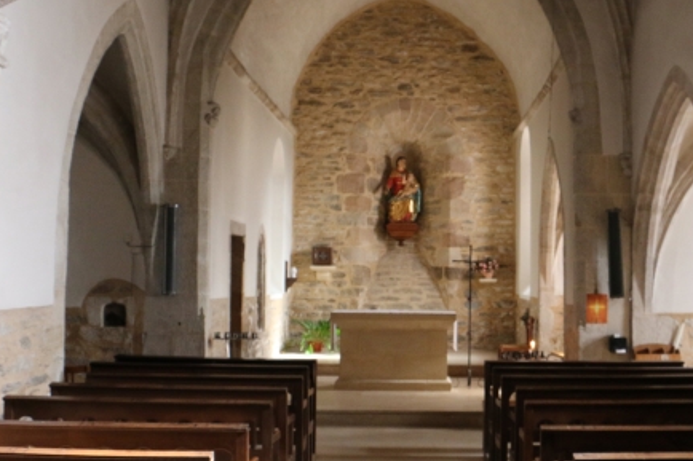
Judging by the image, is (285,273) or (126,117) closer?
(126,117)

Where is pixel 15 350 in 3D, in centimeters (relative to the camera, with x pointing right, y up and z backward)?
(-207, -75, -648)

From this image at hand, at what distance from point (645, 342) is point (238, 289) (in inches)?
191

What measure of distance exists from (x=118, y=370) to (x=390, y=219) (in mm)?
10002

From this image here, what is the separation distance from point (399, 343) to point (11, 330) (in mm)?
5319

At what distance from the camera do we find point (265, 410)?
500cm

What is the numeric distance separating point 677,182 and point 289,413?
5918mm

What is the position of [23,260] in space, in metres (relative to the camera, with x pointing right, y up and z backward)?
(-2.11, -0.20, -6.74)

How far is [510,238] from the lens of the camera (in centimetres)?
1658

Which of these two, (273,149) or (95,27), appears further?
(273,149)

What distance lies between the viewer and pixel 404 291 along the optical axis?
16634 millimetres

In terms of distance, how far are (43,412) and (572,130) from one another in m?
6.90

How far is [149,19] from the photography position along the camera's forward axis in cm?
964

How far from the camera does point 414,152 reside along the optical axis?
55.7 feet

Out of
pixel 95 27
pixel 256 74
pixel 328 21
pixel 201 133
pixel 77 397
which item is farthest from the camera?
pixel 328 21

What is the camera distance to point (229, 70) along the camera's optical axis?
37.5 ft

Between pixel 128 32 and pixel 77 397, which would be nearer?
pixel 77 397

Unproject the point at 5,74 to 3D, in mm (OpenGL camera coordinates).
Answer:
(-2047, 943, -6193)

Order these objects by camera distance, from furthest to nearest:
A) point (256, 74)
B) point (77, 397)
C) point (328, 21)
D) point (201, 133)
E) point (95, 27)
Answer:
point (328, 21) > point (256, 74) > point (201, 133) > point (95, 27) > point (77, 397)

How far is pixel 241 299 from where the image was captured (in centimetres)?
1232

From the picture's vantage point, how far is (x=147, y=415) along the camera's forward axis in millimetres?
5029

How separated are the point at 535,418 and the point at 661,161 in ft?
16.0

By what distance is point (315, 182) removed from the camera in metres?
16.8
